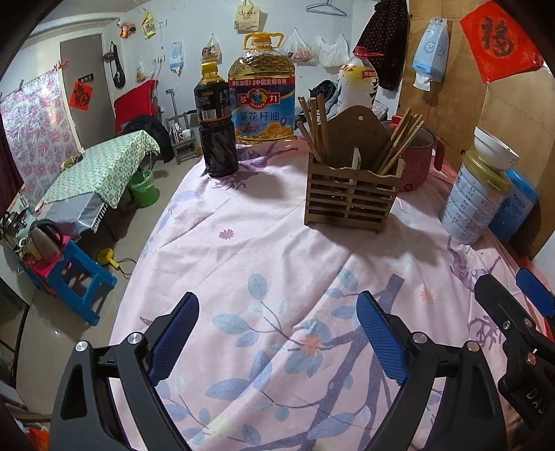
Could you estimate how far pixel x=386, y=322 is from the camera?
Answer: 0.081 meters.
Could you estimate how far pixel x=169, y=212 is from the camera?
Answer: 0.385 meters.
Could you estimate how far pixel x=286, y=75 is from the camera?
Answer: 0.387 meters.
